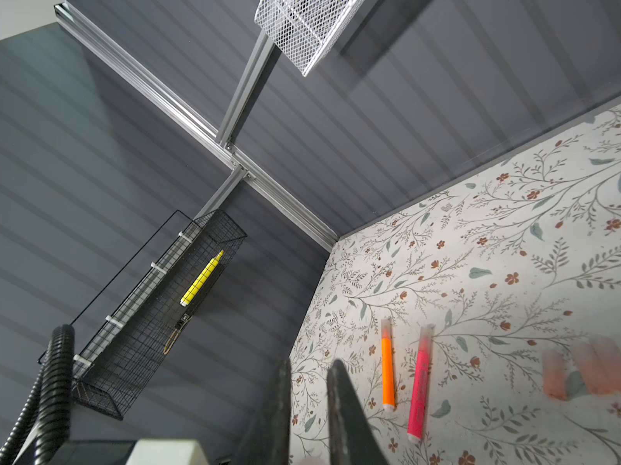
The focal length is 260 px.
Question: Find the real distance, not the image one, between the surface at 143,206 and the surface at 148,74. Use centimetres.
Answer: 35.9 cm

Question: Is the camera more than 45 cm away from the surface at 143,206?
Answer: yep

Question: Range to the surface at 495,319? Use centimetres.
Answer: 32.0 cm

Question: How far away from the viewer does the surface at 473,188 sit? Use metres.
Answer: 0.483 m

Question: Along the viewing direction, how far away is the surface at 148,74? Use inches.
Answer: 28.0 in

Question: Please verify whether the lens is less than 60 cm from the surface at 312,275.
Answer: nope

